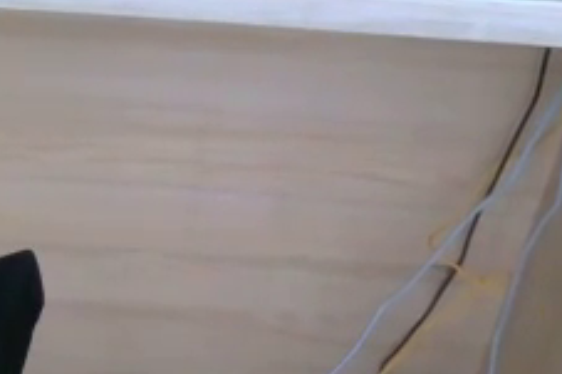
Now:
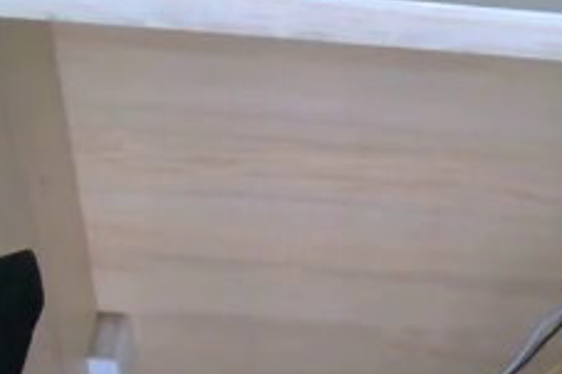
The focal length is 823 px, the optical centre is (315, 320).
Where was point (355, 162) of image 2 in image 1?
[192, 145]
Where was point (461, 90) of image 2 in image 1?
[282, 71]
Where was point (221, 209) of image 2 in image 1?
[70, 194]
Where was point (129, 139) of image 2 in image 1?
out of view
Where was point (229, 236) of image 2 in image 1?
[83, 221]
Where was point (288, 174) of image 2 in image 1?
[129, 158]
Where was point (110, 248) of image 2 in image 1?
out of view
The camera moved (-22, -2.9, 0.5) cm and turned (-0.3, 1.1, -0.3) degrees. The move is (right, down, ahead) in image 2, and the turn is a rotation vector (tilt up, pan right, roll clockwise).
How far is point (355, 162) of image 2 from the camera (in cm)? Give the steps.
Match in image 1: (192, 145)
Lens distortion: small
Corrected for the turn = (192, 145) rotated by (0.3, -1.1, 0.3) degrees = (177, 139)
Parallax in x = 177 - 355 = -178 px
Pixels from centre = 177 - 315 = -138 px
Depth = (focal length * move right - pixels from centre * move ahead) / parallax = (823 * (-22) - (-138) * 0.5) / (-178) = (-18106 - (-69)) / (-178) = -18037 / (-178) = 101.3 cm
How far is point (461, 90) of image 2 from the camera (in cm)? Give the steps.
Match in image 1: (282, 71)
Lens distortion: small
Corrected for the turn = (282, 71) rotated by (0.3, -1.1, 0.3) degrees = (267, 66)
Parallax in x = 267 - 461 = -194 px
Pixels from centre = 267 - 315 = -48 px
Depth = (focal length * move right - pixels from centre * move ahead) / parallax = (823 * (-22) - (-48) * 0.5) / (-194) = (-18106 - (-24)) / (-194) = -18082 / (-194) = 93.2 cm
